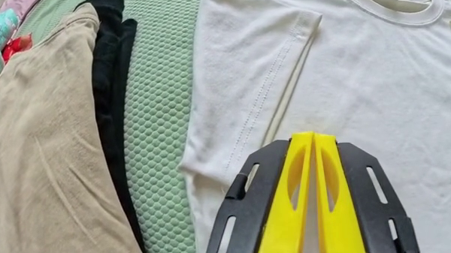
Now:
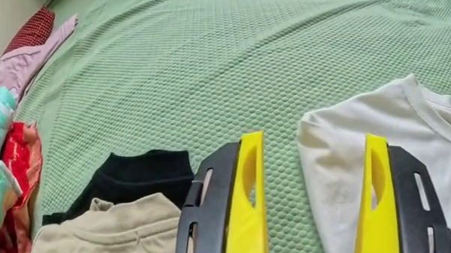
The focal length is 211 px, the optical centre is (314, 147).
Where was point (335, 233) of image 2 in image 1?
[209, 54]
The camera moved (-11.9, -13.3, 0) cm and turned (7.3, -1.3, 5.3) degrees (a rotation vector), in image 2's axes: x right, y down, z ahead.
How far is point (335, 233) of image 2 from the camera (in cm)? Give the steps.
In image 1: (209, 54)
Lens distortion: too large to triangulate
Depth ≈ 18.3 cm
